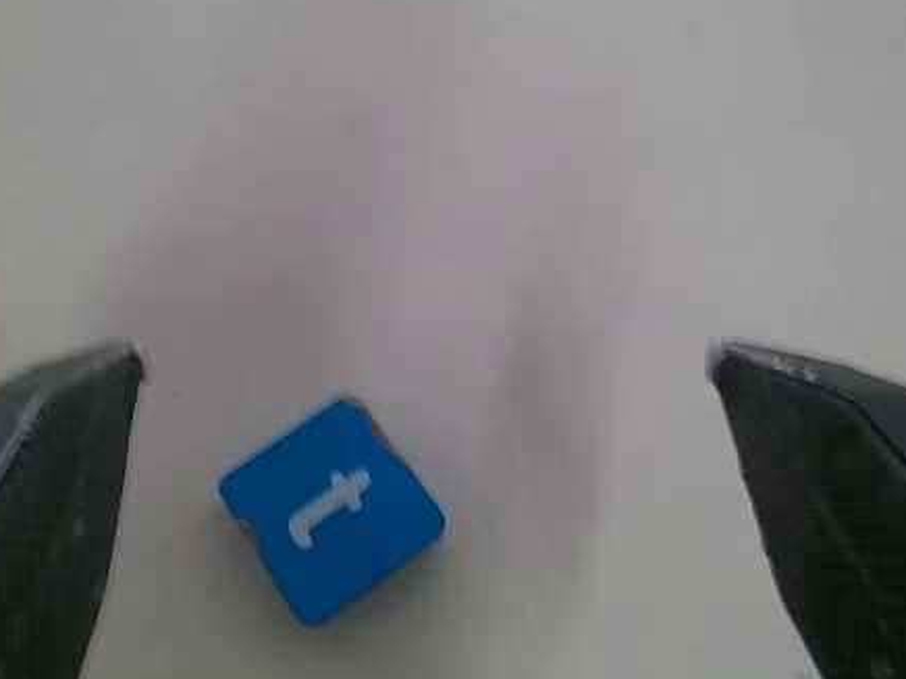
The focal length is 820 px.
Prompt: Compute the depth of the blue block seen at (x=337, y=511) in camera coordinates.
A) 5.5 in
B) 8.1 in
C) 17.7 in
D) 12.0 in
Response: A)

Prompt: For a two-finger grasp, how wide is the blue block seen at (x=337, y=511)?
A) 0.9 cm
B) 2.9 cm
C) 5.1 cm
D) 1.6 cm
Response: B)

